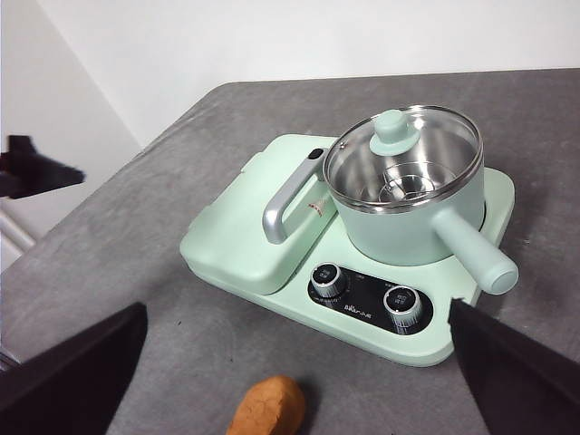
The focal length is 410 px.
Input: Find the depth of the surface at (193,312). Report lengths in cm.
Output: The depth is 55.6 centimeters.
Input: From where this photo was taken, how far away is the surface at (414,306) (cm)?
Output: Estimated at 36.9 centimeters.
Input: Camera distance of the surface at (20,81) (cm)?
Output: Roughly 129.6 centimeters from the viewpoint.
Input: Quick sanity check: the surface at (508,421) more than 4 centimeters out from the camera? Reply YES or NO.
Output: YES
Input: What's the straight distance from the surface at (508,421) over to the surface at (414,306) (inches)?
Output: Somewhere around 11.2 inches.
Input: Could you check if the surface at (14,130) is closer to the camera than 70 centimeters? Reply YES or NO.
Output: NO
